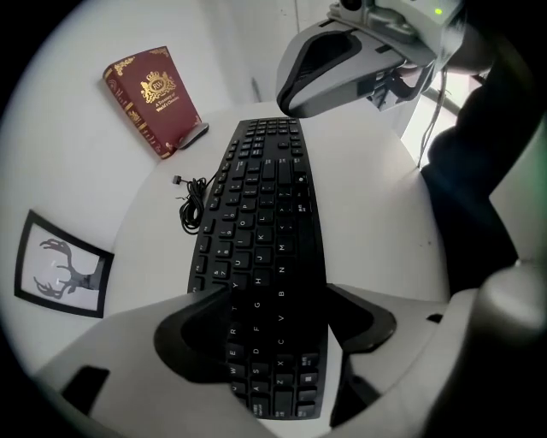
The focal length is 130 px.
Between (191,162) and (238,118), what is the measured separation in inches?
7.33

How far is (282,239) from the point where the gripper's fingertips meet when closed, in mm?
39

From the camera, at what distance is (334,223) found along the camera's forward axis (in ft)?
0.455

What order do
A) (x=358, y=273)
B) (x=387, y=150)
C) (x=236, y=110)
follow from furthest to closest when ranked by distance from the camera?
(x=236, y=110)
(x=387, y=150)
(x=358, y=273)

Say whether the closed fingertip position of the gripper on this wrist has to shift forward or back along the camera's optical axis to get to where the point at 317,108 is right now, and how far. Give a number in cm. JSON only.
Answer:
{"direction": "back", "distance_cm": 3.7}

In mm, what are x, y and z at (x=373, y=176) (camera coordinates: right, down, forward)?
(147, -65, 160)

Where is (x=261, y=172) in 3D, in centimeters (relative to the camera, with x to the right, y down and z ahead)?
(-1.9, -6.6, 17.2)

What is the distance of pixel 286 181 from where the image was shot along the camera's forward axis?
0.157 m

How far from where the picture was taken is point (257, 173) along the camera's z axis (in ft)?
0.562

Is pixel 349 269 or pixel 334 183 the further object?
pixel 334 183

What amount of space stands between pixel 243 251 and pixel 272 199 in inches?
2.59

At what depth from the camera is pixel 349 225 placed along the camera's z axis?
135 millimetres

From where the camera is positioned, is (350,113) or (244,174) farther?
(350,113)

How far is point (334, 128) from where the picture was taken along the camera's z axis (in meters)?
0.221

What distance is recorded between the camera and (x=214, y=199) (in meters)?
0.157

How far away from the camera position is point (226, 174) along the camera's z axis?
0.175 meters

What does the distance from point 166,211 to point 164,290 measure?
0.127m

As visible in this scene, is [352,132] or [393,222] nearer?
[393,222]

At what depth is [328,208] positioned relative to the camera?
14.8cm

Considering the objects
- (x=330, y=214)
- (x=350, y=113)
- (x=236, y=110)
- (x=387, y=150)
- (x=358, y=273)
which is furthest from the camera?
(x=236, y=110)

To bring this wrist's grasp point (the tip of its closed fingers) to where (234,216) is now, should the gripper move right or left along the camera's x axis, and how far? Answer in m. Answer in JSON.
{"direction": "left", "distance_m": 0.053}

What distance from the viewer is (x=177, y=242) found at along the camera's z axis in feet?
0.504

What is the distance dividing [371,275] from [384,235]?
0.166 ft

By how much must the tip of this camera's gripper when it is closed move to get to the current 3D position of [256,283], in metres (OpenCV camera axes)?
(-0.024, 0.005, 0.001)

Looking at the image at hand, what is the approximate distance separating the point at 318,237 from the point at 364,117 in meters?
0.360

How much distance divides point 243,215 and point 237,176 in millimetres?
62

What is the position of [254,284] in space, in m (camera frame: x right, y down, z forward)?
(-0.019, 0.059, 0.111)
